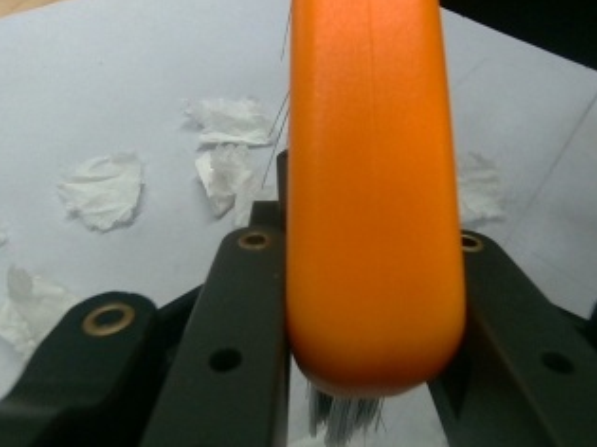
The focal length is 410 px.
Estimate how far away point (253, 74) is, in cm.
30.5
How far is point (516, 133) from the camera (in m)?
0.296
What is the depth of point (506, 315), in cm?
6.4
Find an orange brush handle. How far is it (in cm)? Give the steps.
Position in the image: (374, 252)
Edges: (289, 194), (455, 194)
Size in the image = 455 - 289 = 166 px
Actual size ≈ 2.8 cm
Depth = focal length * actual size / size in the image = 410 * 2.8 / 166 = 6.9 cm
